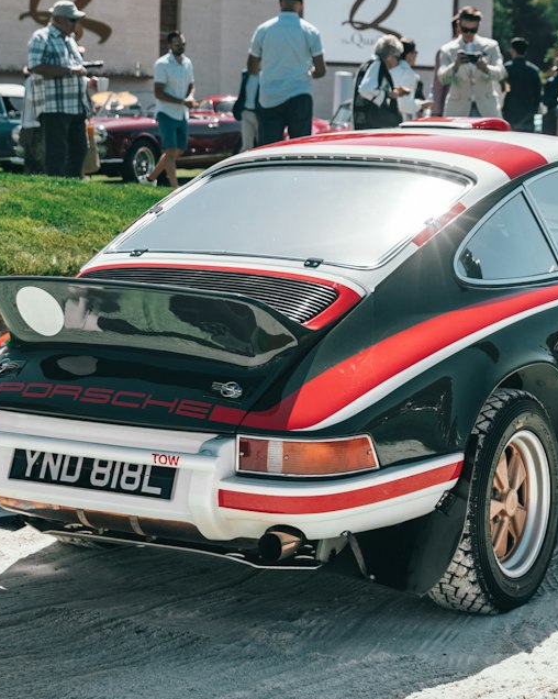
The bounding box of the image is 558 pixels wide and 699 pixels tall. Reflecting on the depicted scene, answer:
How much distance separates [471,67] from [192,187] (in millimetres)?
8354

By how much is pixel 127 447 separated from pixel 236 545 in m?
0.43

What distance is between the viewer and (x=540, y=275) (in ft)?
19.0

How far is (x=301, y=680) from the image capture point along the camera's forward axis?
4.69m

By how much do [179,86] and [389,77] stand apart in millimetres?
2837

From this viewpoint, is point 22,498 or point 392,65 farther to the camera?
point 392,65

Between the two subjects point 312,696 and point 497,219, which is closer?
point 312,696

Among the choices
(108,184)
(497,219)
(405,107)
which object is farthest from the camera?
(405,107)

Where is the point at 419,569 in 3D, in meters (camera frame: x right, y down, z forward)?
(0.42, 0.67, 4.96)

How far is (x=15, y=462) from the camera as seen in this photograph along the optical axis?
5054 mm

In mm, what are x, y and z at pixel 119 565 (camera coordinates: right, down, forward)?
(-572, 773, 5928)

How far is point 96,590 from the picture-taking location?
18.4 ft

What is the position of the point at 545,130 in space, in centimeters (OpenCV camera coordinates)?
(334, -275, 2030)

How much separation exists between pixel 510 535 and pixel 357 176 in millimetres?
1441

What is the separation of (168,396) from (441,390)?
2.69ft

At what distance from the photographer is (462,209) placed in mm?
5579

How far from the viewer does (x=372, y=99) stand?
49.3ft

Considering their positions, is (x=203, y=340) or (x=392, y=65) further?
(x=392, y=65)

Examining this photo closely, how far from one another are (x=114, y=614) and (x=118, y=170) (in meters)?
19.8

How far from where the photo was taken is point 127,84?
39.8m

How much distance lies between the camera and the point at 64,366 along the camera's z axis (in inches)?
203

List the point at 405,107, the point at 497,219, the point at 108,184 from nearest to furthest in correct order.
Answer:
1. the point at 497,219
2. the point at 108,184
3. the point at 405,107

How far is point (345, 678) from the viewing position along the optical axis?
4.70 m
